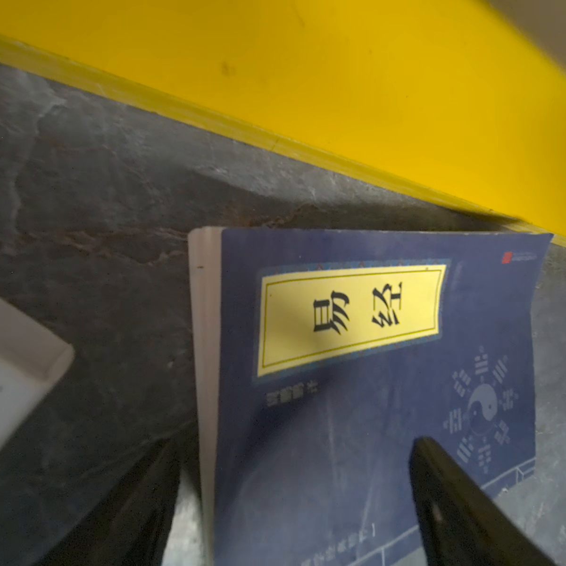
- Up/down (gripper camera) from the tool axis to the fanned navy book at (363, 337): up
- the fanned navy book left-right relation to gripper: right
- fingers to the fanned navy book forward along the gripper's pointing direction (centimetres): 4.1
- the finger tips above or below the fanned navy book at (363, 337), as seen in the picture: below
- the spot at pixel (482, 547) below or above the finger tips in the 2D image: below
